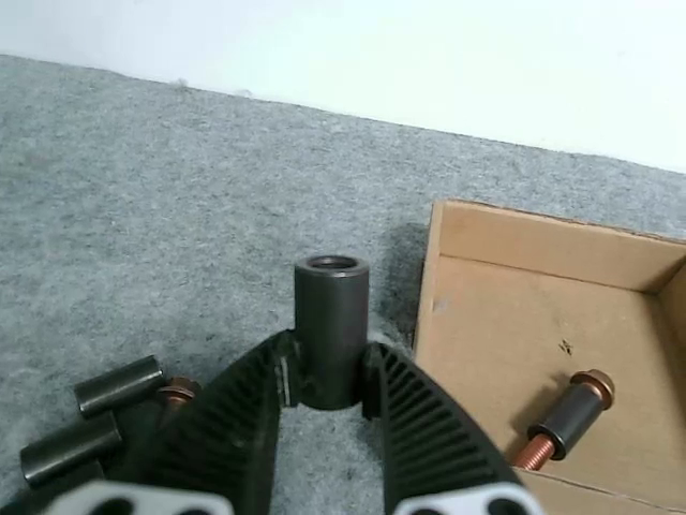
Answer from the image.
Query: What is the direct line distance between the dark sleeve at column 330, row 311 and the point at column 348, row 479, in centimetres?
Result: 11.2 centimetres or so.
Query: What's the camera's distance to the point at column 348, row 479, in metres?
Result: Somewhere near 0.200 metres.
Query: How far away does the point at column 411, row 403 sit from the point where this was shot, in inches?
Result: About 4.0 inches.
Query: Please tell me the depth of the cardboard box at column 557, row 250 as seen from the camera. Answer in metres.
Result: It's about 0.293 metres away.
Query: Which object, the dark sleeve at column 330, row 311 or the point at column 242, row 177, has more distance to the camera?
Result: The point at column 242, row 177 lies farther out.
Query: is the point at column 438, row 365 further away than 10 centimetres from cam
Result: yep
